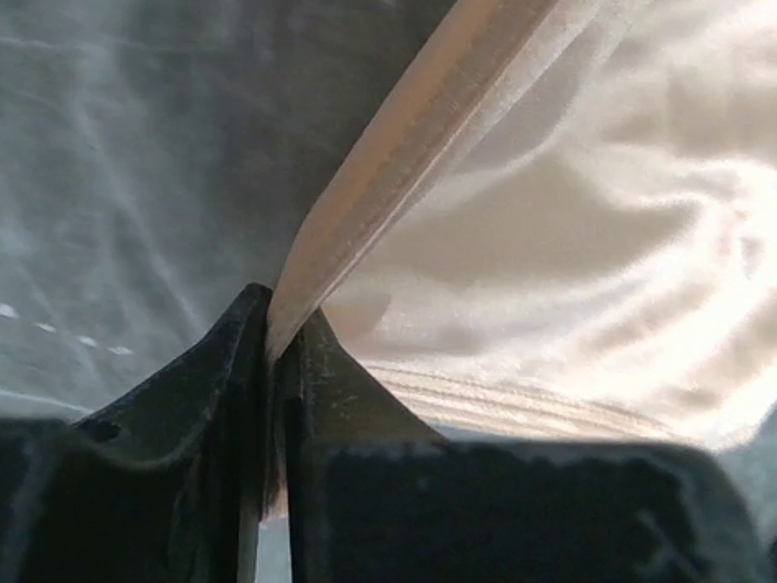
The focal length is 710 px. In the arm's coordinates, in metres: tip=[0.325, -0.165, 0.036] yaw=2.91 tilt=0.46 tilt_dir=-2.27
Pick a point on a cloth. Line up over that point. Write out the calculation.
Cloth: at (685, 195)
Spot straight below the gripper: (259, 235)
Offset right in the picture ~ 0.119 m
Offset up in the picture ~ 0.000 m
Picture right, in the arm's axes = (cos(yaw), sin(yaw)) = (cos(2.91), sin(2.91)) = (-0.973, 0.230)
Picture up, in the arm's axes = (-sin(yaw), cos(yaw)) = (-0.230, -0.973)
Move = offset right * picture right + offset up * picture up = 0.119 * (-0.973, 0.230) + 0.000 * (-0.230, -0.973) = (-0.116, 0.027) m
Target = tip + move = (0.325, -0.165) + (-0.116, 0.027) = (0.209, -0.138) m
Length of the move = sqrt((-0.116)**2 + 0.027**2) = 0.119 m
Already lined up (within 0.02 m)? 0.119 >= 0.02, so no
